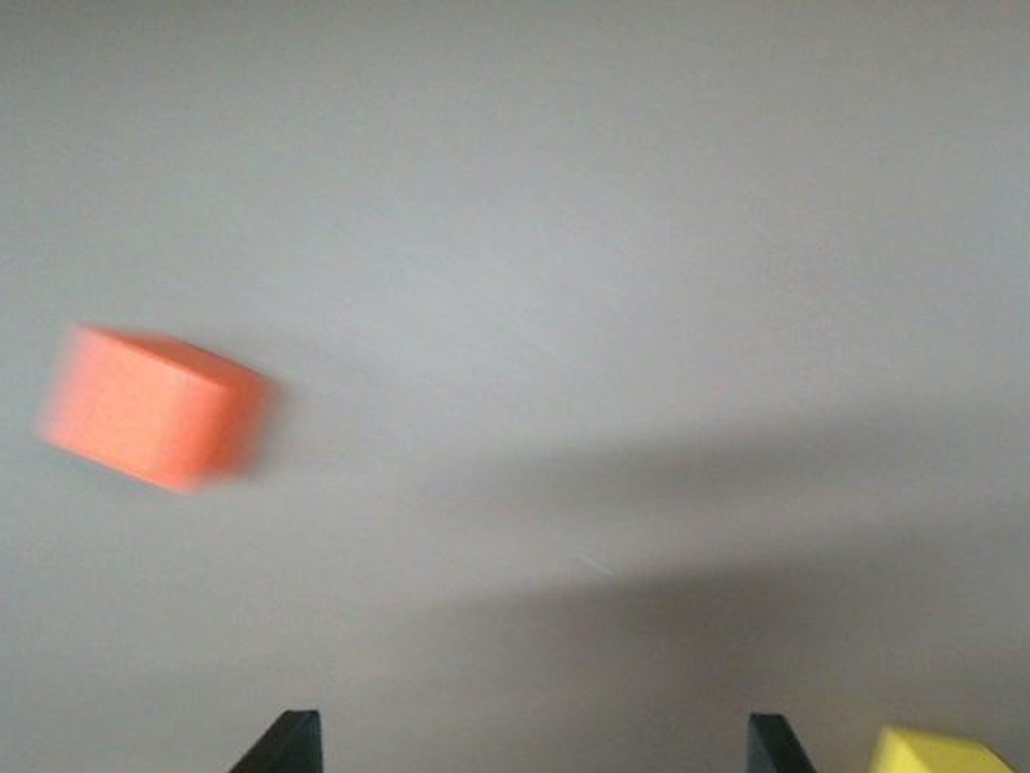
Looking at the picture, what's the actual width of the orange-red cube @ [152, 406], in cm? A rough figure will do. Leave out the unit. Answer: 6
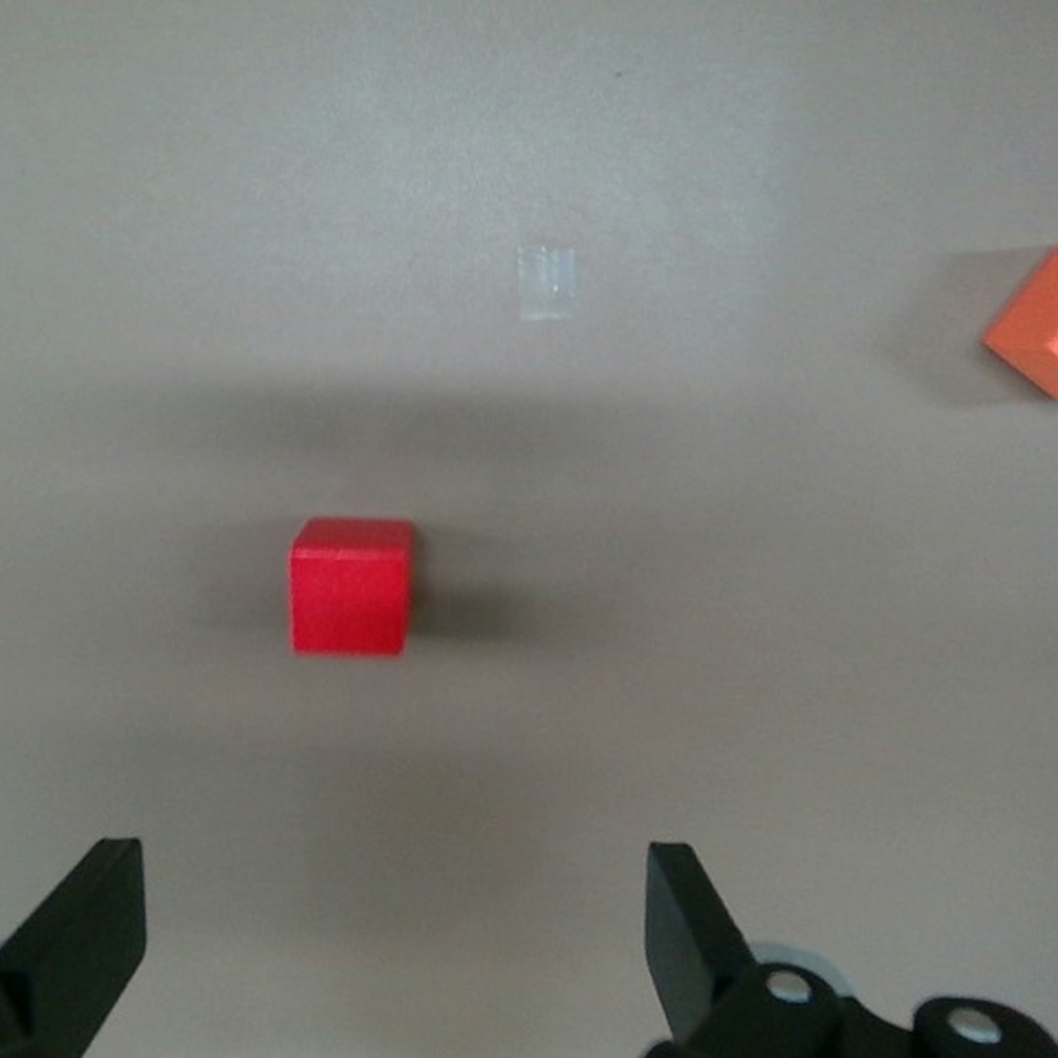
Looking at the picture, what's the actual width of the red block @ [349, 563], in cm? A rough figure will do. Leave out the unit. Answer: 5
